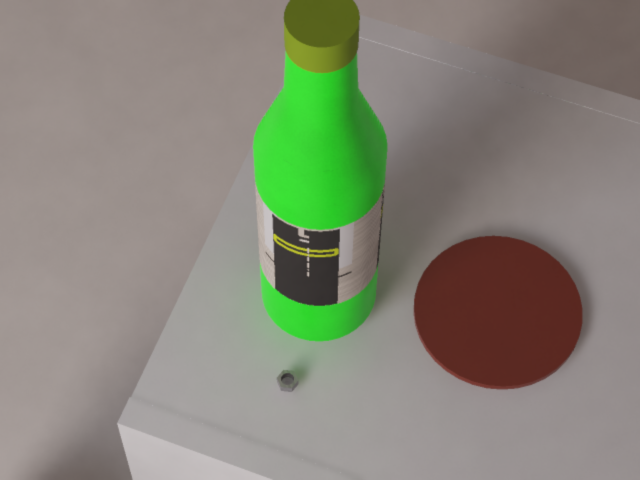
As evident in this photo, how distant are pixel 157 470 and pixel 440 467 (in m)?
0.153

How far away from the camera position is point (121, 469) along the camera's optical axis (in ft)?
3.505

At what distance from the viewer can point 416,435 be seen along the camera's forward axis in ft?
2.530

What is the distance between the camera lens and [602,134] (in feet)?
2.822

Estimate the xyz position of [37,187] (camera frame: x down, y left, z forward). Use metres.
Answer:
(-0.040, 0.215, 1.180)

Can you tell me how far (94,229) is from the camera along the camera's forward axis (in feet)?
3.813

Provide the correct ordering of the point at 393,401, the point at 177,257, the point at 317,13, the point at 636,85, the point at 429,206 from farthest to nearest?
the point at 636,85, the point at 177,257, the point at 429,206, the point at 393,401, the point at 317,13

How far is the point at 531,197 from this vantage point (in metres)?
0.840

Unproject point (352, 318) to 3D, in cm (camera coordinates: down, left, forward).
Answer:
(4.0, -1.6, 78.5)

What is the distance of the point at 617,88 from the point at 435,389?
0.517m

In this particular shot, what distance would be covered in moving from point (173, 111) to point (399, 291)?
452 mm

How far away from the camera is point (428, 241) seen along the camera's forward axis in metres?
0.826

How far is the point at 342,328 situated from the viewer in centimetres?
78.9

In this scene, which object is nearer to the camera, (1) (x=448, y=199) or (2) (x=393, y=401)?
(2) (x=393, y=401)

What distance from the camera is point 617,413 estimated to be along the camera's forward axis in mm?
777

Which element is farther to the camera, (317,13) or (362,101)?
(362,101)

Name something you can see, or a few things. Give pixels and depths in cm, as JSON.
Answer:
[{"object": "nut", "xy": [283, 376], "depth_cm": 78.4}, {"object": "bottle", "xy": [320, 179], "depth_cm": 66.7}]

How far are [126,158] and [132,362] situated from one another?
173mm
